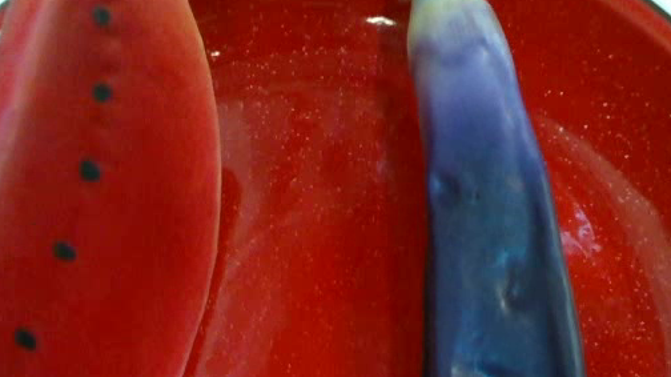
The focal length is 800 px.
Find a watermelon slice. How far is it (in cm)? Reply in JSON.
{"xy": [76, 217], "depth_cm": 16.8}
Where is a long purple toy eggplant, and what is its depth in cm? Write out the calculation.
Pixel: (505, 357)
Opposite edges: (428, 286), (567, 279)
Apparent size = sqrt((567 - 428)^2 + (286 - 279)^2) = 139 px
True size: about 2.8 cm
Depth = focal length * true size / apparent size = 800 * 2.8 / 139 = 16.1 cm
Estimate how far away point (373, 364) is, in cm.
22.0
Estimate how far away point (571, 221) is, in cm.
22.7
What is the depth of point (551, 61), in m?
0.221
